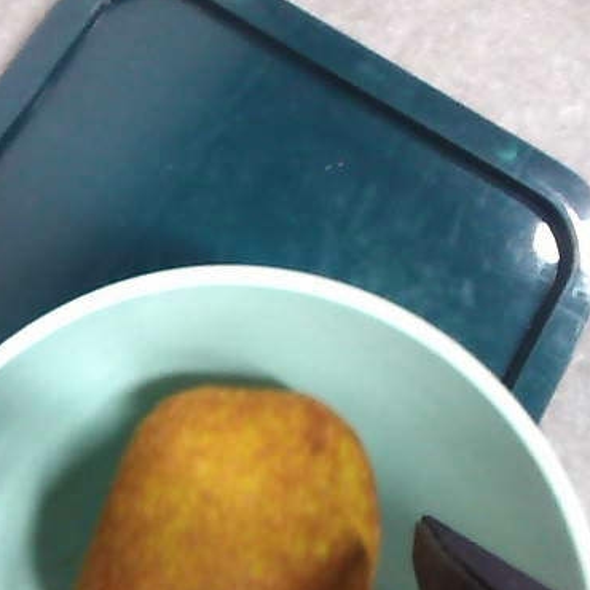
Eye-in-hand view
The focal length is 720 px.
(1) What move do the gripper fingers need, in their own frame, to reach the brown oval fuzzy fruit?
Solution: 0.4 centimeters to the right, 0.4 centimeters down, 0.1 centimeters back
